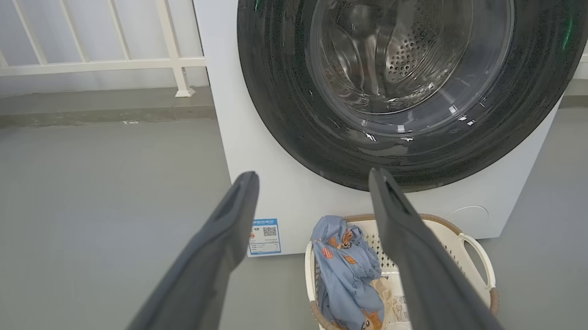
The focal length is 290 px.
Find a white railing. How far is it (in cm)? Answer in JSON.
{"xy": [66, 65], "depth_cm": 102.8}
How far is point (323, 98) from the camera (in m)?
0.441
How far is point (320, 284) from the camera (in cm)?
42.2
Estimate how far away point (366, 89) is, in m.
0.490
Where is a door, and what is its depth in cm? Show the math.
Position in the image: (277, 71)
Endpoints: (239, 58), (580, 58)
Size in pixels = 580 - 239 = 341 px
Physical size ~ 46.2 cm
Depth = focal length * physical size / size in pixels = 290 * 46.2 / 341 = 39.3 cm
